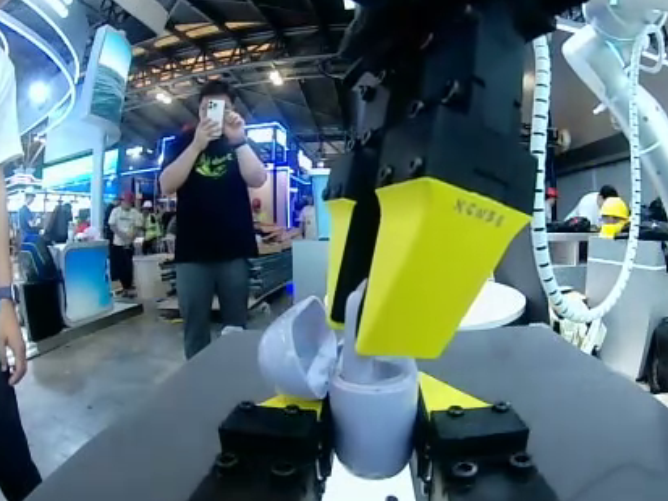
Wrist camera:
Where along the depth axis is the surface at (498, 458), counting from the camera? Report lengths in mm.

68 millimetres

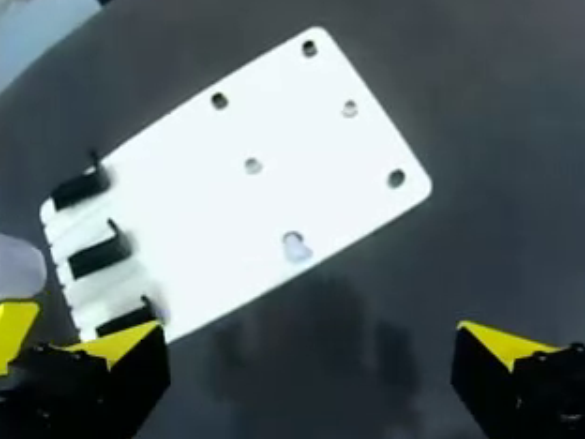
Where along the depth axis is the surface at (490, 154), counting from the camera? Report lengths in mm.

255 millimetres

